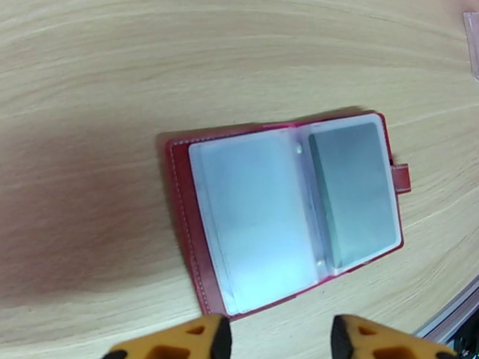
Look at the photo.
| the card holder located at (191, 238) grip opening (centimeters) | 10.2 |
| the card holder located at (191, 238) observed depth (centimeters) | 15.4 |
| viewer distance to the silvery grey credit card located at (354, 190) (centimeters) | 19.5 |
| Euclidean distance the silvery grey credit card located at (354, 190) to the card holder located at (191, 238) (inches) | 4.1 |
